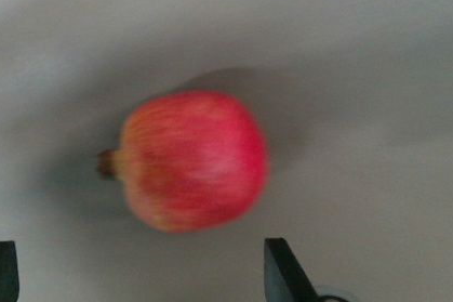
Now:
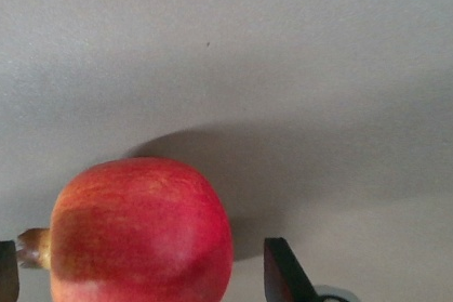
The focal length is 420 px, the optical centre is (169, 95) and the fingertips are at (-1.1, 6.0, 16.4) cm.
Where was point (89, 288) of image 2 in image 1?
[154, 186]
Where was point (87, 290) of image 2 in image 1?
[153, 187]
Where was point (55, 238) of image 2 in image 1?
[125, 153]
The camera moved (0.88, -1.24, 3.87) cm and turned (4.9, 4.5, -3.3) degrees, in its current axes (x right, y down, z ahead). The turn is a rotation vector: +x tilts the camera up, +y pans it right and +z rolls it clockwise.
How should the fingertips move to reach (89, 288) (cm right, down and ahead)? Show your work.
In image 1: (154, 186)
Lens distortion: small
With the camera's turn undone = (154, 186) rotated by (-4.9, -4.5, 3.3) degrees = (114, 223)
Disparity in y = 223 - 288 = -65 px
Pixels from centre = 223 - 95 = 128 px
Depth = (focal length * move down - pixels from centre * move ahead) / disparity = (420 * (-1.24) - 128 * 3.87) / (-65) = (-520.8 - 495.36) / (-65) = -1016.16 / (-65) = 15.6 cm
Right of the camera = (x - centre x) * depth / focal length = (89 - 169) * 15.6 / 420 = -3.0 cm
Down from the camera = (y - centre y) * depth / focal length = (288 - 95) * 15.6 / 420 = 7.2 cm
Offset = (right, down, depth) - fingertips = (-3.0, 7.2, 15.6) - (-1.1, 6.0, 16.4) = (-1.9, 1.2, -0.8) cm
Between the fingers? maybe
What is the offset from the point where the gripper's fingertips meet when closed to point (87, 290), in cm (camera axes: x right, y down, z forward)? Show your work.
In image 1: (153, 187)
Lens distortion: small
With the camera's turn undone = (153, 187) rotated by (-4.9, -4.5, 3.3) degrees = (113, 224)
Disparity in y = 224 - 290 = -66 px
Pixels from centre = 224 - 95 = 129 px
Depth = (focal length * move down - pixels from centre * move ahead) / disparity = (420 * (-1.24) - 129 * 3.87) / (-66) = (-520.8 - 499.23) / (-66) = -1020.03 / (-66) = 15.5 cm
Right of the camera = (x - centre x) * depth / focal length = (87 - 169) * 15.5 / 420 = -3.0 cm
Down from the camera = (y - centre y) * depth / focal length = (290 - 95) * 15.5 / 420 = 7.2 cm
Offset = (right, down, depth) - fingertips = (-3.0, 7.2, 15.5) - (-1.1, 6.0, 16.4) = (-1.9, 1.2, -0.9) cm
Between the fingers? maybe
